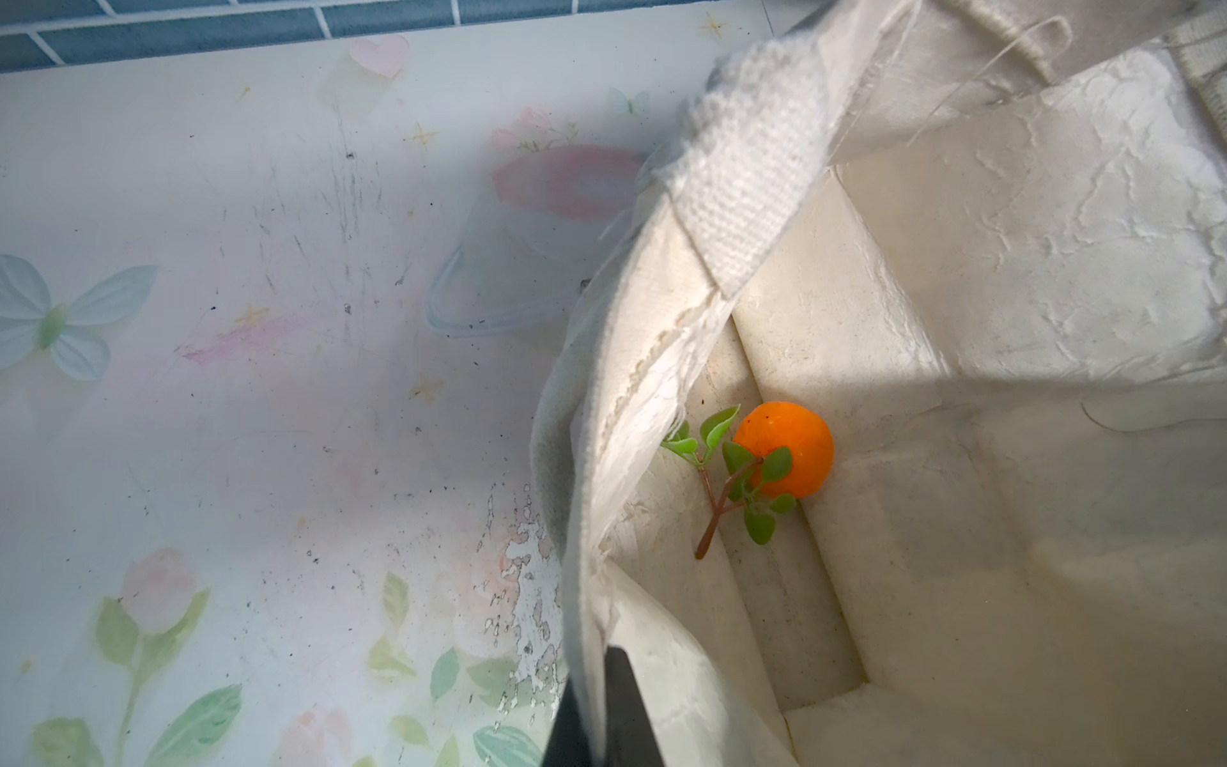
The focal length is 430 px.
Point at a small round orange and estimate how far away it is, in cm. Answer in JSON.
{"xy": [777, 424], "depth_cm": 27.4}
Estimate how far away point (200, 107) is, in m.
0.35
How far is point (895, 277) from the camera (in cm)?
23.3
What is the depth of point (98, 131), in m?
0.33
